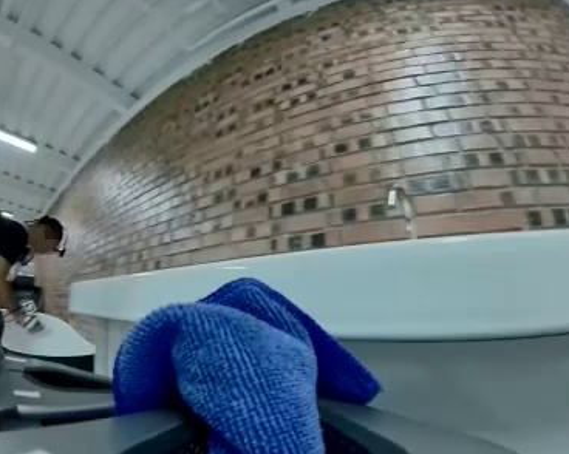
Along the optical axis, what's the offset from the bunched blue cloth at (237, 428) to the point at (266, 152) (centimeters)? Return JSON.
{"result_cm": 82.7}
Along the optical axis, what's the offset from the point at (334, 291) to the point at (138, 113) (centimeters)? Return JSON.
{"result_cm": 169.3}
Along the optical axis, what's the offset from the point at (453, 167) to the point at (265, 195) (centimeters)? Return JSON.
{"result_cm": 23.9}
Along the optical axis, what's the offset from the point at (439, 102) to the point at (164, 141) (centimeters)? Return JSON.
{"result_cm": 67.6}
Distance between the point at (453, 167) and the point at (265, 195) please
(in centimeters) Return JSON.
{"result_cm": 57.2}
Judging from the image, how far is the point at (439, 102) from the bunched blue cloth at (237, 428) (centimeters)? Return JSON.
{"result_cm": 90.0}
Next, the distance between the point at (138, 113) and the point at (334, 291). (in centimeters) Return JSON.
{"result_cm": 237.4}
